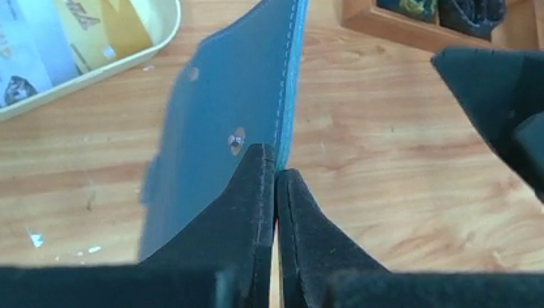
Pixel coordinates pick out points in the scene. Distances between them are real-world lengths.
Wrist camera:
A straight line from point x=106, y=41 to point x=337, y=112 would be 23.3 cm long.
In camera coordinates, point x=106, y=41 has a depth of 45.1 cm.
The distance between the lens and point x=243, y=110 is 17.1 cm.
